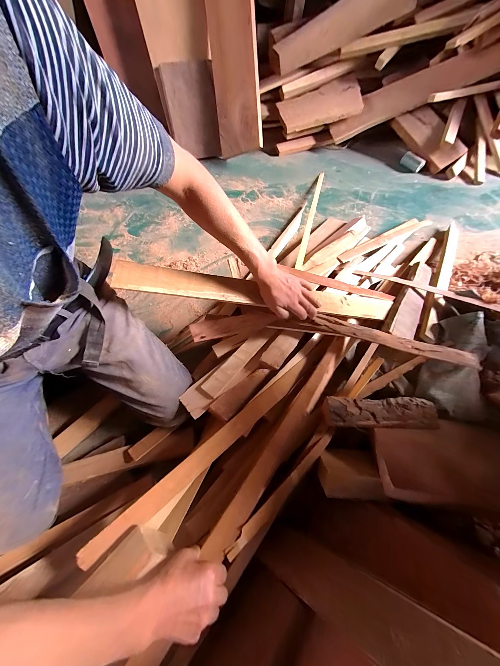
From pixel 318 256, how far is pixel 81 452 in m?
0.914

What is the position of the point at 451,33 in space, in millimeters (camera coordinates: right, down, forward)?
(1005, -1496, 1115)

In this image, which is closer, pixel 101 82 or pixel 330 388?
pixel 101 82

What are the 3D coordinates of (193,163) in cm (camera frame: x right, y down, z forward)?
(-8.9, -26.6, 35.1)

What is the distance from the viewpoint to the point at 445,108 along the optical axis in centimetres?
111.6

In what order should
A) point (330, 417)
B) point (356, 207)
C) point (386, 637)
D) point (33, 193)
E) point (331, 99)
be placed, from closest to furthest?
point (33, 193) → point (386, 637) → point (330, 417) → point (356, 207) → point (331, 99)

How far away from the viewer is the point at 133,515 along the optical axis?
0.390 meters

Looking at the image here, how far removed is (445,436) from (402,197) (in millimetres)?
1082

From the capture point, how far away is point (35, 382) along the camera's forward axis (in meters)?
0.480

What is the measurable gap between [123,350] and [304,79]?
1601mm

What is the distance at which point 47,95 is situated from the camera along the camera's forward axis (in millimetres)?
170

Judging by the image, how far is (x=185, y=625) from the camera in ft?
1.031

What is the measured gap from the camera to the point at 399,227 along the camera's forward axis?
3.092 feet

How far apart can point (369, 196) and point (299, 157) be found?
0.439 metres

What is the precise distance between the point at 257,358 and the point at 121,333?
31.0cm

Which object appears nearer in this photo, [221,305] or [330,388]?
[330,388]

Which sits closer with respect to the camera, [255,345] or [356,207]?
[255,345]

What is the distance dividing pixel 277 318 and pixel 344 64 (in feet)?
4.863

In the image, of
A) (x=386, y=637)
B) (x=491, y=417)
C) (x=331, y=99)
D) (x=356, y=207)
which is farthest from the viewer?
(x=331, y=99)

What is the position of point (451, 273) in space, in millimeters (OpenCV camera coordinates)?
(749, -221, 832)

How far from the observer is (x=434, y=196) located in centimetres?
107.0

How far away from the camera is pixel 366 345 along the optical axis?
2.287ft

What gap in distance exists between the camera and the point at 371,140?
1.276 m
